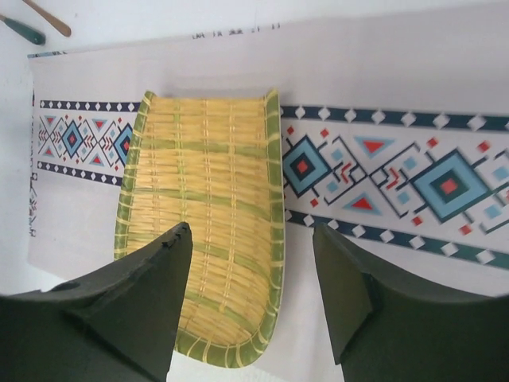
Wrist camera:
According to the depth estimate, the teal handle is 37.6 cm from the camera.
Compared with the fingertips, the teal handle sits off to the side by 26.8 cm to the left.
